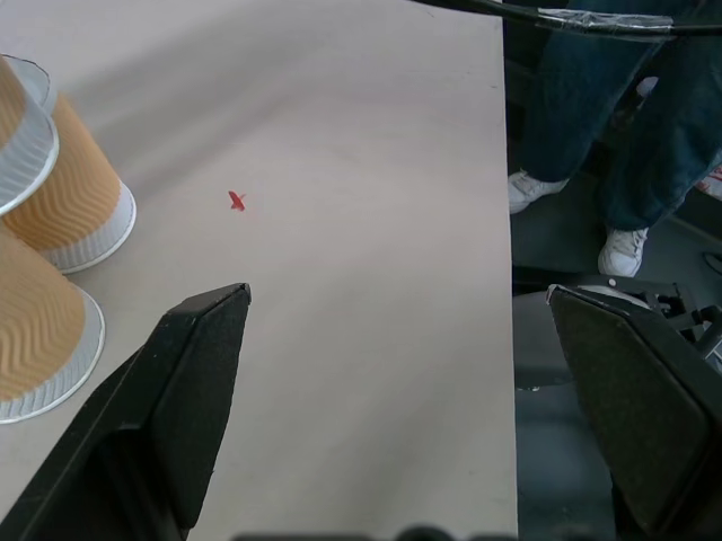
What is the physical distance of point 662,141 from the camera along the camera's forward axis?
912mm

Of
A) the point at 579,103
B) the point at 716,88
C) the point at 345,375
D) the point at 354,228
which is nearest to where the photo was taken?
the point at 345,375

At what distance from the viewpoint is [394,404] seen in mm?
221

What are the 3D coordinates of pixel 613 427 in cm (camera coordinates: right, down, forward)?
(4.5, 2.8, 7.8)

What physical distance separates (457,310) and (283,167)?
145 millimetres

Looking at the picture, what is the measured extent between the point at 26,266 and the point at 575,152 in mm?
1160

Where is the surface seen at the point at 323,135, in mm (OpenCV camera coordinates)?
(-26, -96, 313)

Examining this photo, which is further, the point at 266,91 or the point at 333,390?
the point at 266,91

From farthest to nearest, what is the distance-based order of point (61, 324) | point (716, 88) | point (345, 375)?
1. point (716, 88)
2. point (345, 375)
3. point (61, 324)

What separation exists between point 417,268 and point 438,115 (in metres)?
0.141

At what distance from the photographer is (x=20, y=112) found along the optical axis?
16.8cm

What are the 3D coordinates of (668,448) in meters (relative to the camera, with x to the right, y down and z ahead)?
(0.046, 0.026, 0.066)

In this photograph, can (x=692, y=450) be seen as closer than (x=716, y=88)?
Yes

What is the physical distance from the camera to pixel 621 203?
42.81 inches

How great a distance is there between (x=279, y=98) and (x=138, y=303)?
0.594 feet

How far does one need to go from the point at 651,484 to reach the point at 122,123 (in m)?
0.333

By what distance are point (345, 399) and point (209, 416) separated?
0.149 metres

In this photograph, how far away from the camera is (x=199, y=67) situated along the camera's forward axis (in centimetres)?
33.2

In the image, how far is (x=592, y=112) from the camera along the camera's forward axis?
969 millimetres

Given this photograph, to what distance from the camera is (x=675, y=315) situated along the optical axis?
0.981 meters

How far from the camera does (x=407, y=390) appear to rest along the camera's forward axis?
0.225 metres

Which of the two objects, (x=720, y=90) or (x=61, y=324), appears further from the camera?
(x=720, y=90)

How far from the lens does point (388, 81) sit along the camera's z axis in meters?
0.352
